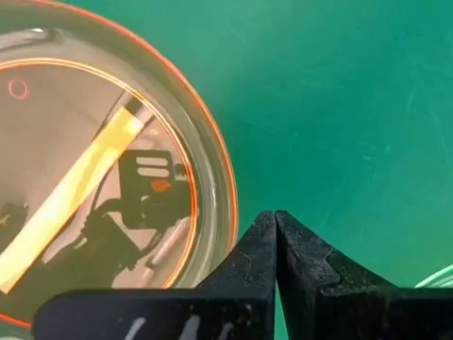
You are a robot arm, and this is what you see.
To bring the tool in line with the orange plate at (34, 142), nudge it left.
In the pointing direction, the distance still to close between the jaws and the orange plate at (34, 142) is 1 inch.
